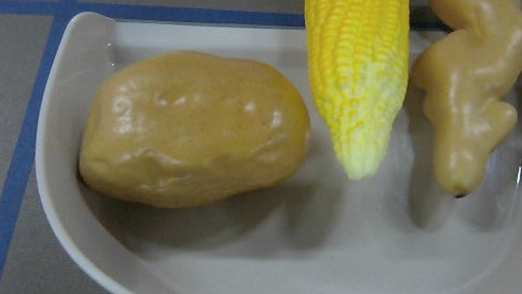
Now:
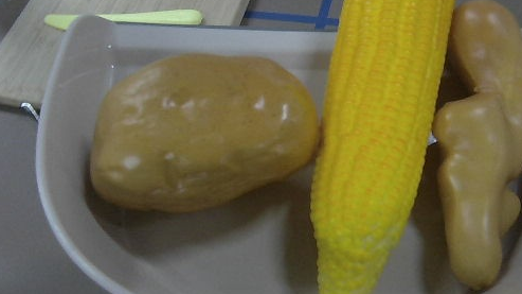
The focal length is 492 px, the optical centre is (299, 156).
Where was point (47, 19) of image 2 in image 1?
out of view
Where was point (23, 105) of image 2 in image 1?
out of view
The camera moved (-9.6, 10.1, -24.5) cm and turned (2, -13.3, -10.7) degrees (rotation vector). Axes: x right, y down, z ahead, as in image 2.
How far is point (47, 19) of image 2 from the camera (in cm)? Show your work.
In image 1: out of view, so can't triangulate
Depth ≈ 53.0 cm
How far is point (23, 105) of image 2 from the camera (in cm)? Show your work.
In image 1: out of view, so can't triangulate
Depth ≈ 49.0 cm
